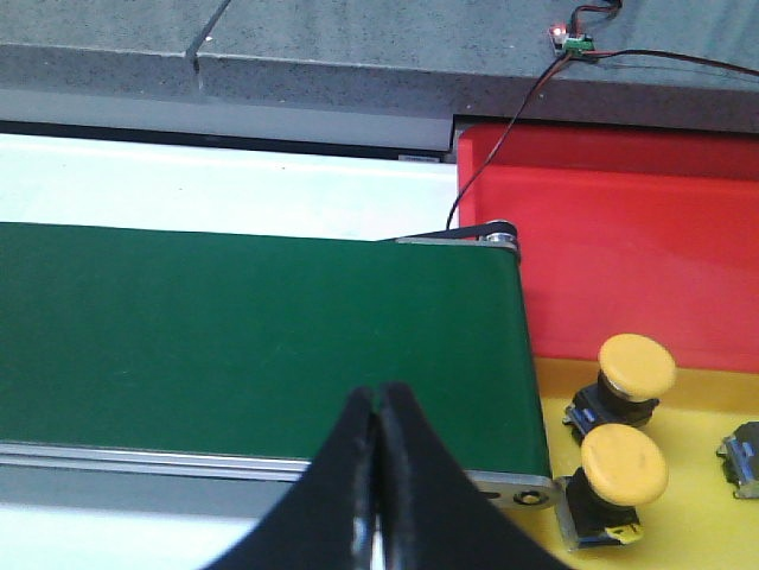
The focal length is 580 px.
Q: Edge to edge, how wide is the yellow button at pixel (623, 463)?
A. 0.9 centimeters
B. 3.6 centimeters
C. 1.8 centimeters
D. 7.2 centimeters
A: B.
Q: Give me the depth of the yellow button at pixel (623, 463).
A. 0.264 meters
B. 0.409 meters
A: A.
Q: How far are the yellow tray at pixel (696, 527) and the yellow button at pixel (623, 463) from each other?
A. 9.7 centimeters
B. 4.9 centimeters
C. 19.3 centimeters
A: A.
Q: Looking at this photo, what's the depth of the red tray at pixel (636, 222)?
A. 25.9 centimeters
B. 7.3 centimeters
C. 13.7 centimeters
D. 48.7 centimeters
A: D.
